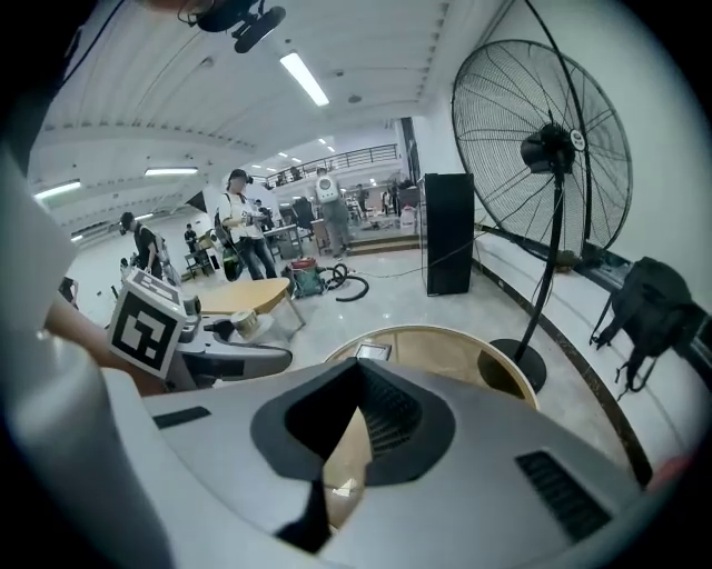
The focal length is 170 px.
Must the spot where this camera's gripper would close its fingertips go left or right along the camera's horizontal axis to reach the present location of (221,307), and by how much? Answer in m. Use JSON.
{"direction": "left", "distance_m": 0.974}

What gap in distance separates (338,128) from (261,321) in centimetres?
441.7

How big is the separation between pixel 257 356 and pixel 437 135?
3.53 metres

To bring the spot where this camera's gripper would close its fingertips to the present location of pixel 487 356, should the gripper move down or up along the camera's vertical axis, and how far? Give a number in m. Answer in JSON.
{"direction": "down", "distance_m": 0.182}

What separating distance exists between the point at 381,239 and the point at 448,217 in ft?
7.11

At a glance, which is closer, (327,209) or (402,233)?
(327,209)

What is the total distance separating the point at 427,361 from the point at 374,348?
0.19 m

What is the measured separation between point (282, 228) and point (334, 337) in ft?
10.80

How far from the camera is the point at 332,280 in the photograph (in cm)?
222.4

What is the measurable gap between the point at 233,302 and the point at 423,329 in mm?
1225

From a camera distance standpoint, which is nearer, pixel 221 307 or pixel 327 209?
pixel 221 307

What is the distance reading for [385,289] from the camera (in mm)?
1828

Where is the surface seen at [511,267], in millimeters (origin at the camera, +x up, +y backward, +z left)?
(103, -1235, -1377)

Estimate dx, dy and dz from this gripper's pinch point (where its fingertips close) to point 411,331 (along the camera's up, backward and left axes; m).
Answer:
(-0.138, -0.467, -0.188)

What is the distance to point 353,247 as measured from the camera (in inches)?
134.67

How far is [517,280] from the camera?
1.15 m

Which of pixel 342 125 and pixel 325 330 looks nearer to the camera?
pixel 325 330

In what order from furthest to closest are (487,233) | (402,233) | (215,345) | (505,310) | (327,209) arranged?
(402,233) > (327,209) > (487,233) > (505,310) > (215,345)

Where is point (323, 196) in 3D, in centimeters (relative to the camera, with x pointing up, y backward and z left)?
(135.0, -255.8, 60.9)

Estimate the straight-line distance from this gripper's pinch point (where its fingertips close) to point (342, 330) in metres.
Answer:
1.28

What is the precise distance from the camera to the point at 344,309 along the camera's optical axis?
159.8 cm

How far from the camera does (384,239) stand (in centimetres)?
332.2

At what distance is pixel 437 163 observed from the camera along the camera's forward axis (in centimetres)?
256.9

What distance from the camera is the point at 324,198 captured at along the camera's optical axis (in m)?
2.57

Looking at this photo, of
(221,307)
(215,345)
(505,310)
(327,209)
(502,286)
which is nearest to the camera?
(215,345)

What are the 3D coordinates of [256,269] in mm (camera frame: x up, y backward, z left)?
(103, -1734, 1181)

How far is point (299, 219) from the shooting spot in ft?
14.01
